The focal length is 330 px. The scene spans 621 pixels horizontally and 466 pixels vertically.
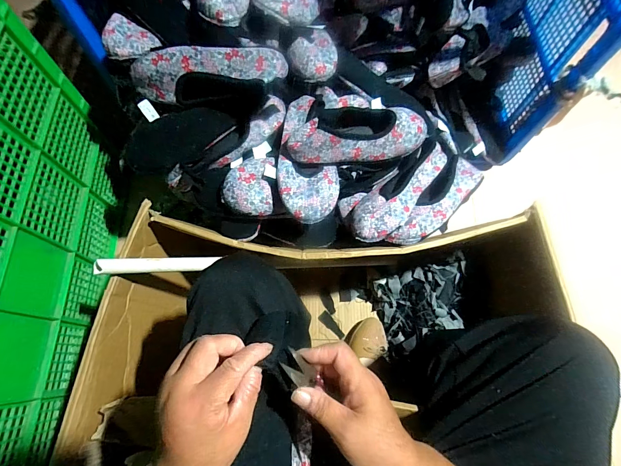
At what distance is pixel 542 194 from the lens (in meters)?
1.437

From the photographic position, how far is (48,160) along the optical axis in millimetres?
656

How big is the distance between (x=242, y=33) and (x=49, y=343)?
0.682 meters

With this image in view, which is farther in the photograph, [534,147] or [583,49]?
[534,147]

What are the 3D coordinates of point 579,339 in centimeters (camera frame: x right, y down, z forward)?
(33.7, 13.3, 41.3)

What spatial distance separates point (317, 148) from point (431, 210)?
0.804 feet

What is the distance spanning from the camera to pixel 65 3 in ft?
1.921

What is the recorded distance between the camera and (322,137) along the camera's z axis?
533mm

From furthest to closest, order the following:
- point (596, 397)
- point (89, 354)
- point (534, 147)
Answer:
point (534, 147) > point (89, 354) > point (596, 397)

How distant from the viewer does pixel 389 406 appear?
11.49 inches

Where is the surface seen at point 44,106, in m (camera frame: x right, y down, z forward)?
(-0.528, -0.250, 0.653)

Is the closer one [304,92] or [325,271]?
[304,92]

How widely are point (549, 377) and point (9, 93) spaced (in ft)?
3.079

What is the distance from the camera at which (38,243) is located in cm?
61.3

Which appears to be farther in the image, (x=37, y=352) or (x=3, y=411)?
(x=37, y=352)

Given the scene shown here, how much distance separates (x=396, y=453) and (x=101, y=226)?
32.83 inches

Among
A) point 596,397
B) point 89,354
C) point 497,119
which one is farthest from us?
point 497,119

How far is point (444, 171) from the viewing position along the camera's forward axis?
67.3cm

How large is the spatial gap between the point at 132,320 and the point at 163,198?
300 millimetres

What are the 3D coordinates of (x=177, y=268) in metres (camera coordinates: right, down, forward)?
(-0.229, 0.062, 0.568)

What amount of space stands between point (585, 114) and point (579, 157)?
6.39 inches

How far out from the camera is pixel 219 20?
53.7cm

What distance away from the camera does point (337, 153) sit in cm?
56.4
